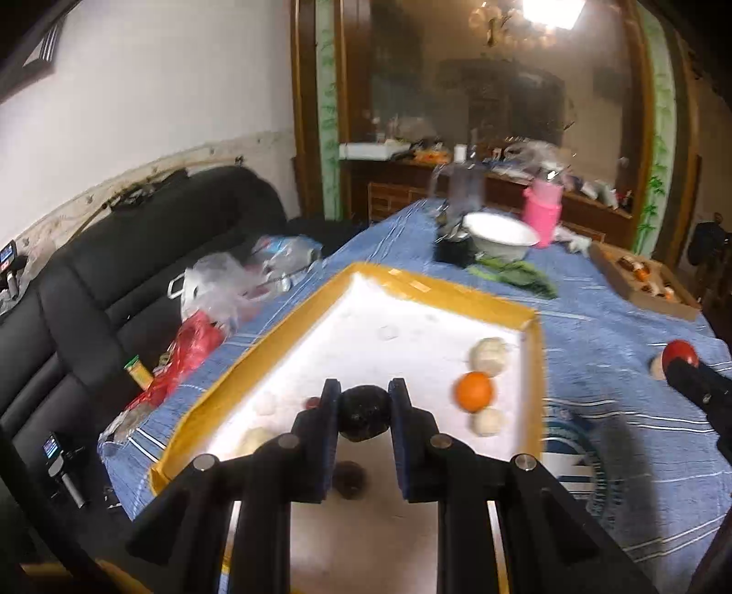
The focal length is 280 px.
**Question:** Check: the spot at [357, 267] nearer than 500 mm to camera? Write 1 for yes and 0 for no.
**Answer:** 1

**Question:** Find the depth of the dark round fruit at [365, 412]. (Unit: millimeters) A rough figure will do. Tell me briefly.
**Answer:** Estimated at 103 mm.

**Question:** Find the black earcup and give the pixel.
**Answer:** I don't see a black earcup.

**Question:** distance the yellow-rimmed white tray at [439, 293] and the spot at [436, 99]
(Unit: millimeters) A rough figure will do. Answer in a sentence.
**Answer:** It's about 1088 mm.

